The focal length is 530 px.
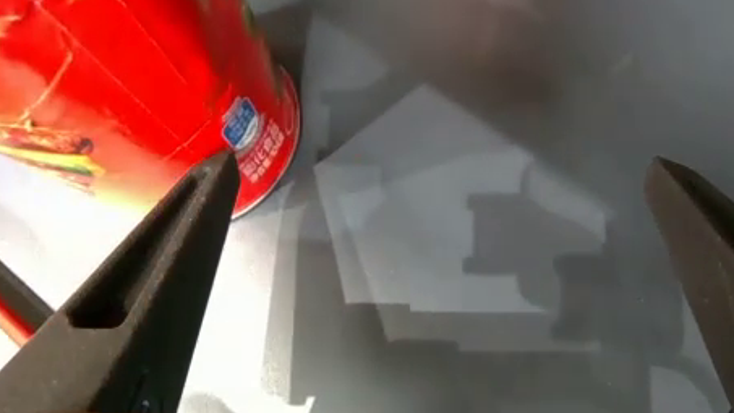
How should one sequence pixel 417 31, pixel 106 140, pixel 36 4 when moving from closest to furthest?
pixel 36 4 < pixel 106 140 < pixel 417 31

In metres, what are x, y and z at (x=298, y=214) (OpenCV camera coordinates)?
(-0.022, 0.002, 0.174)

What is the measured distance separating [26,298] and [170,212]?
4.14 inches

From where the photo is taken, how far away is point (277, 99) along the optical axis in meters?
0.156

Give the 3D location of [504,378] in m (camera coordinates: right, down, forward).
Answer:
(0.040, 0.050, 0.154)

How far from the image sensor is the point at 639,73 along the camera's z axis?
18.1cm

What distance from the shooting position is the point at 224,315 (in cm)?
16.6

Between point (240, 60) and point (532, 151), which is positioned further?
point (532, 151)

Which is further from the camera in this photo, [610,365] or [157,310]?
[610,365]

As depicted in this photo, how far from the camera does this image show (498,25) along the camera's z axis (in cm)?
19.2

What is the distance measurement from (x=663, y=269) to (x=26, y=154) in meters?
0.169

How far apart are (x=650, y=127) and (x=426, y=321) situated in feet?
0.334

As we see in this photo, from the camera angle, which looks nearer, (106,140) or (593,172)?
(106,140)

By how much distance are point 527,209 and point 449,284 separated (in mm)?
35

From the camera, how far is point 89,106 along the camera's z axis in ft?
0.312

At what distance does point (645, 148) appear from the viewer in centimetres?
17.2

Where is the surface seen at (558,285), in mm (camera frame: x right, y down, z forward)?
(59, 24, 161)

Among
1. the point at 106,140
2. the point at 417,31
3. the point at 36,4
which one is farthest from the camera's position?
the point at 417,31

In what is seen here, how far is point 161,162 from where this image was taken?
122 millimetres

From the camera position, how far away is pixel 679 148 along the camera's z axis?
0.171 meters

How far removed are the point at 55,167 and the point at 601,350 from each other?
14.9cm

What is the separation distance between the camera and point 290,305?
0.541 feet

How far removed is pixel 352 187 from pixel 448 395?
0.071 metres
